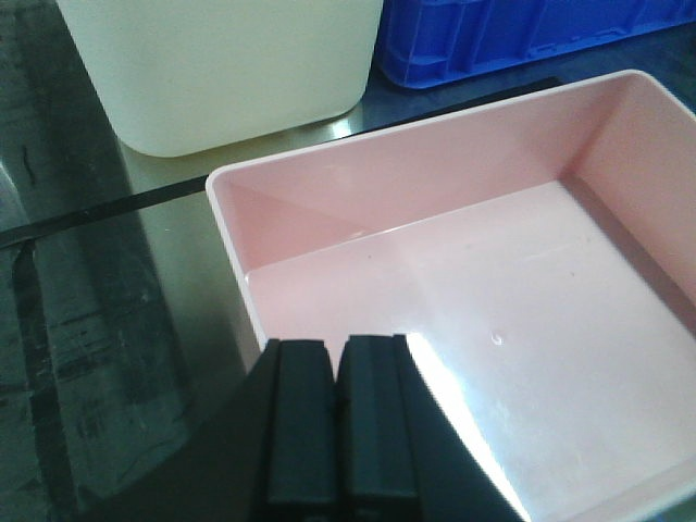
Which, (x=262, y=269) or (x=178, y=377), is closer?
(x=178, y=377)

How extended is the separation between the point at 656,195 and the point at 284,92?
0.29 metres

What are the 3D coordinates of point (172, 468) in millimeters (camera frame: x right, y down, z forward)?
(-22, 31, 73)

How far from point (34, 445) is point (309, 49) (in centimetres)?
32.2

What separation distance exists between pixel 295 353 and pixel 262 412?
0.02m

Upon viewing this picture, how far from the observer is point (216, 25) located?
35.9 cm

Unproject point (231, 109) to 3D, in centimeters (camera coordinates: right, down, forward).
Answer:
(-8.2, -10.0, 42.1)

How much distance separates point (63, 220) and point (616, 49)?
0.57 m

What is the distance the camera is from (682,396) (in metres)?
0.35

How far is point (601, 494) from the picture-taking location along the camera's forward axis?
30.9 centimetres

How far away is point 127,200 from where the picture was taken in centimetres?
42.8

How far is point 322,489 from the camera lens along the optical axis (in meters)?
0.07

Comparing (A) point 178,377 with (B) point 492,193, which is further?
(B) point 492,193

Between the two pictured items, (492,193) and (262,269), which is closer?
(262,269)

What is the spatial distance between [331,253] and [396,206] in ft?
0.20

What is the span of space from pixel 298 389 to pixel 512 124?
0.33m

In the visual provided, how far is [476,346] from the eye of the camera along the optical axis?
359 mm

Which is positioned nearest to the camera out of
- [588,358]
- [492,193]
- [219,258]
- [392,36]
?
[588,358]

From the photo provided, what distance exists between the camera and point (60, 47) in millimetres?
549

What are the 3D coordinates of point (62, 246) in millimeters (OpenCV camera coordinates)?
(-203, 7, 399)

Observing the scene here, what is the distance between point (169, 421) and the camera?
32.5cm

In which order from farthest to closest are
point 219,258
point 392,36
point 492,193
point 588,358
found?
point 392,36
point 492,193
point 219,258
point 588,358

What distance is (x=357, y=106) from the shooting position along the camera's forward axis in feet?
1.64
